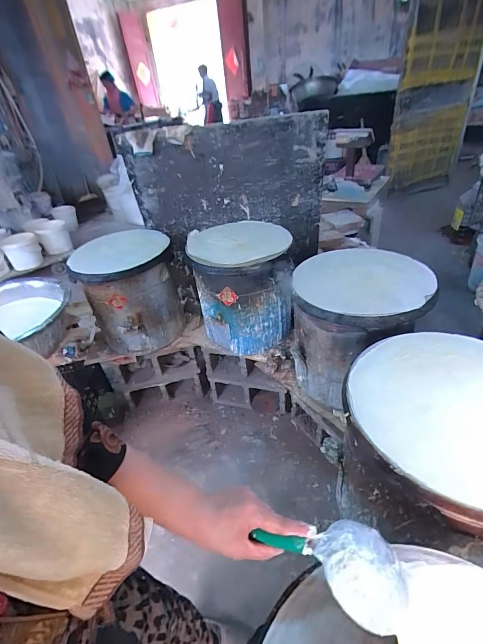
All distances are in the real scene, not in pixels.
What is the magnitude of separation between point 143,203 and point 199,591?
58.64 inches

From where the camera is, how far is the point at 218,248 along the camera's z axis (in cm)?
119.5

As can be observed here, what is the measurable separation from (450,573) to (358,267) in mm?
828

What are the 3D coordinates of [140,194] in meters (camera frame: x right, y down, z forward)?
(-0.433, -0.546, 1.446)

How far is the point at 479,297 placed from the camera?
95.7cm

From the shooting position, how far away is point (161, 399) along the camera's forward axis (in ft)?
5.956

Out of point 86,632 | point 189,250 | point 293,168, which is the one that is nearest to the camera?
point 86,632

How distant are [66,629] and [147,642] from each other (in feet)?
1.832

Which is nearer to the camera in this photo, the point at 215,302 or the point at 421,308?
the point at 421,308

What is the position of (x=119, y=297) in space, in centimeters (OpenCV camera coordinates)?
(-46.1, -9.2, 127.2)

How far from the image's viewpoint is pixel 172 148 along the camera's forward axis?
4.270 feet

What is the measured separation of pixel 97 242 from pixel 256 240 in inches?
25.57

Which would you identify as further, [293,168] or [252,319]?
[293,168]

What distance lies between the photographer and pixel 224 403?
1.768 m

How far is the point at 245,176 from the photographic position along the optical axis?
1.386m

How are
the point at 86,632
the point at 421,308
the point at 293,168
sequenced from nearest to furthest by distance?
the point at 86,632 < the point at 421,308 < the point at 293,168

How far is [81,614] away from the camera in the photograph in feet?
0.781

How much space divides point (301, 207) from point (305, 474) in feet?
3.827

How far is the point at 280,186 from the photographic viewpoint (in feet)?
4.730

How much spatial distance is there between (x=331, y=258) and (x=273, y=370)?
45.8 cm

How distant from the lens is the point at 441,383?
24.53 inches

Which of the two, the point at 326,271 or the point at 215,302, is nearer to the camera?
the point at 326,271

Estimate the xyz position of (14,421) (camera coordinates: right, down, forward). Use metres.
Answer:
(-0.147, 0.064, 0.218)
